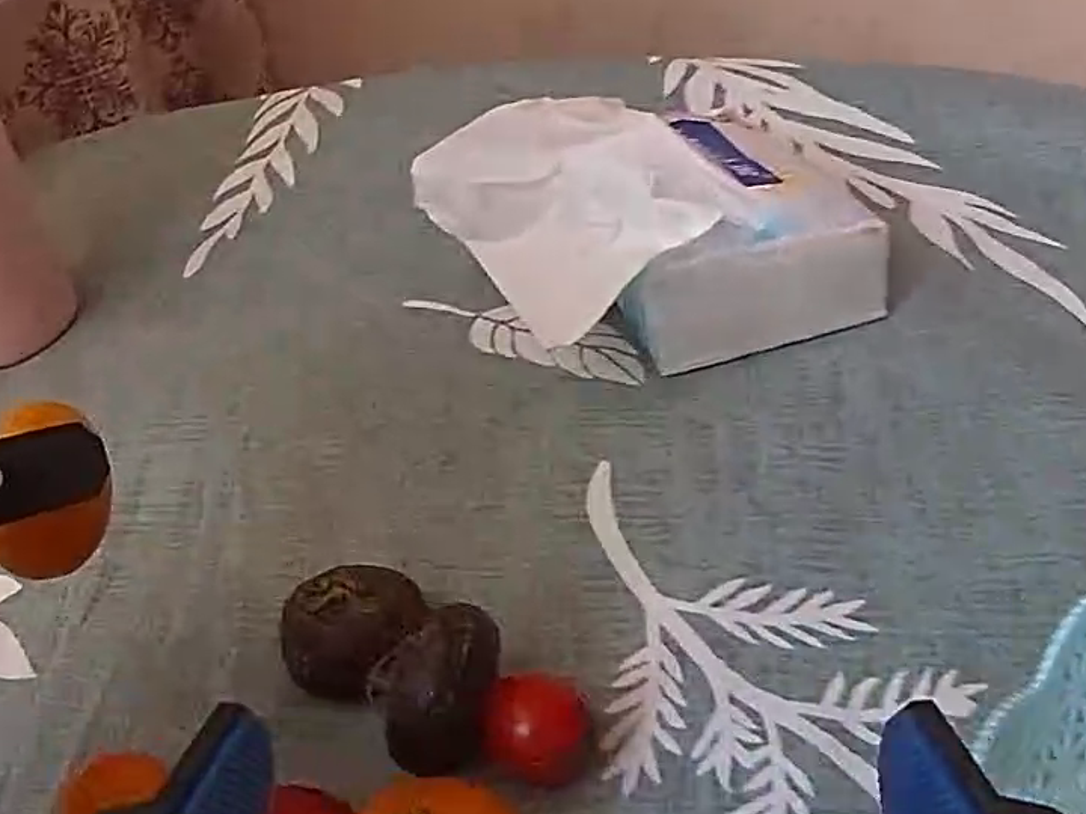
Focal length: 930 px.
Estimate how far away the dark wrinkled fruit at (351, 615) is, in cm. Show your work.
True size ≈ 3.9 cm
Edges: (298, 684), (388, 569)
Size in the image = sqrt((388 - 298)^2 + (684 - 569)^2) = 146 px
Depth = focal length * true size / size in the image = 930 * 3.9 / 146 = 24.8 cm
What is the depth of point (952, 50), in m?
0.929
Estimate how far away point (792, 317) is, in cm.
31.4
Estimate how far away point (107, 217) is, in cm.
47.7
